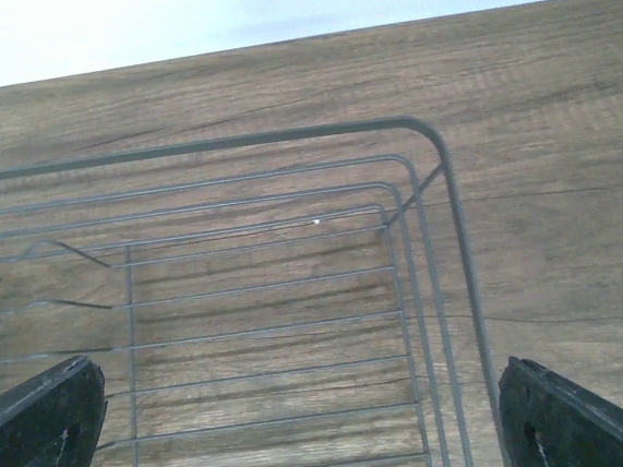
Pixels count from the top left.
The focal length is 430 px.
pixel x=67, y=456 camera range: 8.0 cm.
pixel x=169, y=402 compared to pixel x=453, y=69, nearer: Pixel x=169, y=402.
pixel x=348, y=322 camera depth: 31.4 cm.
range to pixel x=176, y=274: 32.6 cm.
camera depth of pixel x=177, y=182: 34.3 cm.
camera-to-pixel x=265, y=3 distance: 32.8 cm.
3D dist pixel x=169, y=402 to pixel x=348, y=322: 14.2 cm.
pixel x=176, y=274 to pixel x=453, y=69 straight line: 28.3 cm.
